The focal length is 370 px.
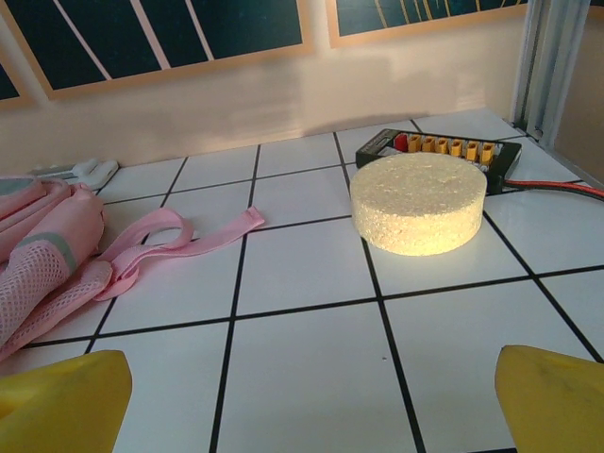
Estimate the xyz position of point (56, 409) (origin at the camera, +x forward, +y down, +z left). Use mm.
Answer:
(69, 33, 46)

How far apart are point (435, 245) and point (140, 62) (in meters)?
0.391

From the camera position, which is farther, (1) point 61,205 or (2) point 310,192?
(2) point 310,192

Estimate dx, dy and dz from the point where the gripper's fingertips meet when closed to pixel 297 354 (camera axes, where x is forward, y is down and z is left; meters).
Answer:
(0.129, 0.040, 0.004)

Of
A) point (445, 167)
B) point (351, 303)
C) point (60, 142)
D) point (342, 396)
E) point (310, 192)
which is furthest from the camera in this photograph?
point (60, 142)

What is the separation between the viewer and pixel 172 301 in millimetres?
277

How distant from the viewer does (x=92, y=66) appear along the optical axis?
0.435 metres

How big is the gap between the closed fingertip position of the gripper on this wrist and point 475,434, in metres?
0.125

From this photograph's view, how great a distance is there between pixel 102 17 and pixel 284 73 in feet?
0.683

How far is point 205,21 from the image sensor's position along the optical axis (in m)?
0.412

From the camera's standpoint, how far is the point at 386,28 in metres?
0.421

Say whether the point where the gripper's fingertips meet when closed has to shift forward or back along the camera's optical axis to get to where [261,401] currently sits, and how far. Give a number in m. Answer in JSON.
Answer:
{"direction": "forward", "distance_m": 0.109}

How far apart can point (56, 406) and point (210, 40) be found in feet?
1.436

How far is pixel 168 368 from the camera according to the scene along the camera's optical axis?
0.229 m

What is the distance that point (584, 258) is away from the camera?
246 millimetres

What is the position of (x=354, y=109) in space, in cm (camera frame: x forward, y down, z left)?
(47.4, -15.3, -6.7)

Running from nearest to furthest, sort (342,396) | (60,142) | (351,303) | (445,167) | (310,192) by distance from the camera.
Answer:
(342,396)
(351,303)
(445,167)
(310,192)
(60,142)

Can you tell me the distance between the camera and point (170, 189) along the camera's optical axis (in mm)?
430

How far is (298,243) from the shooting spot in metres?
0.310

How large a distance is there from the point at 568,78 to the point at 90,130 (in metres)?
0.573

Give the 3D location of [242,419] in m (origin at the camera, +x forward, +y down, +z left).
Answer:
(0.195, 0.099, 0.031)

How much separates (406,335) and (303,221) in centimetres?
14.7

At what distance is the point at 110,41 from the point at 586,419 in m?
0.510

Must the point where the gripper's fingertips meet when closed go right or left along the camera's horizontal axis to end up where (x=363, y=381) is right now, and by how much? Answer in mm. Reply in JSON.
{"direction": "right", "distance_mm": 32}

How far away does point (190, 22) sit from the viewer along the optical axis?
0.412m

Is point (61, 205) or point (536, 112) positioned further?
point (536, 112)

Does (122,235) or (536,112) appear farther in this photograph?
(536,112)
